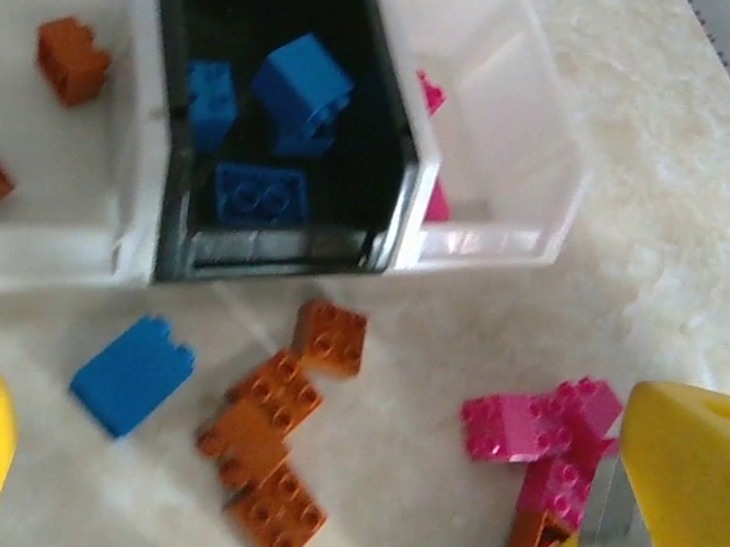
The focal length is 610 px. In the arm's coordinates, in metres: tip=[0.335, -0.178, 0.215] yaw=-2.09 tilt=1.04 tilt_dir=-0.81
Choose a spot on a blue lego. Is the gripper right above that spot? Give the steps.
Blue lego: pixel (132, 373)
Spot straight below the gripper: (104, 483)
Offset right in the image ≈ 0.000 m
Offset up in the image ≈ 0.039 m
Image right, in the arm's axes = (cos(yaw), sin(yaw)) = (cos(-2.09), sin(-2.09)) = (-0.496, -0.868)
Image up, in the arm's axes = (-sin(yaw), cos(yaw)) = (0.868, -0.496)
Move = offset right · image right + offset up · image up = 0.000 · (-0.496, -0.868) + 0.039 · (0.868, -0.496) = (0.034, -0.019) m
Goal = tip + move = (0.335, -0.178) + (0.034, -0.019) = (0.369, -0.197) m
Length of the move = √(0.034² + (-0.019)²) = 0.039 m
Lined up (within 0.02 m)? 0.039 ≥ 0.02, so no
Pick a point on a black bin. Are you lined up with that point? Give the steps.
Black bin: pixel (269, 260)
Spot straight below the gripper: (104, 483)
Offset right in the image ≈ 0.054 m
Offset up in the image ≈ 0.097 m
Image right, in the arm's axes = (cos(yaw), sin(yaw)) = (cos(-2.09), sin(-2.09)) = (-0.496, -0.868)
Image up, in the arm's axes = (-sin(yaw), cos(yaw)) = (0.868, -0.496)
Move = offset right · image right + offset up · image up = 0.054 · (-0.496, -0.868) + 0.097 · (0.868, -0.496) = (0.057, -0.095) m
Goal = tip + move = (0.335, -0.178) + (0.057, -0.095) = (0.392, -0.273) m
Length of the move = √(0.057² + (-0.095)²) = 0.111 m
Lined up (within 0.02 m)? 0.111 ≥ 0.02, so no
